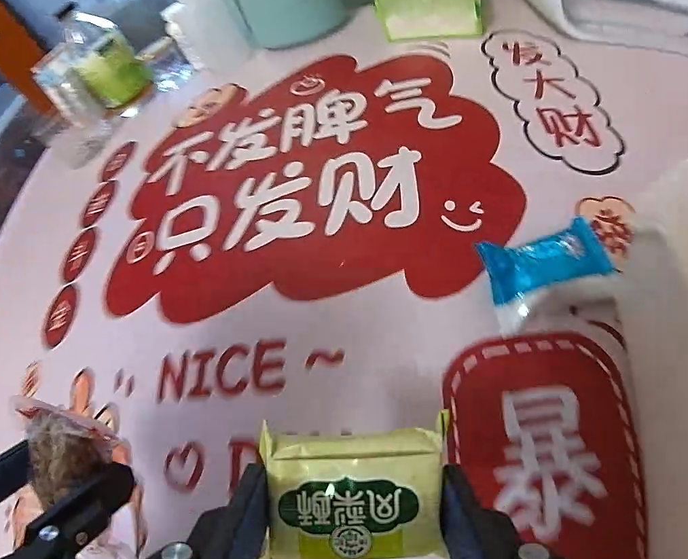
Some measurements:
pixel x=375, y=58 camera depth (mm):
369
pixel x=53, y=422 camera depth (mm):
123
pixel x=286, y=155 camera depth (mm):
319
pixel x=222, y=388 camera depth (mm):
227
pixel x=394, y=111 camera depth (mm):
313
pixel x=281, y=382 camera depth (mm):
218
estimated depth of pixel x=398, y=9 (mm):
348
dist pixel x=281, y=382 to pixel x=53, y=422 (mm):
123
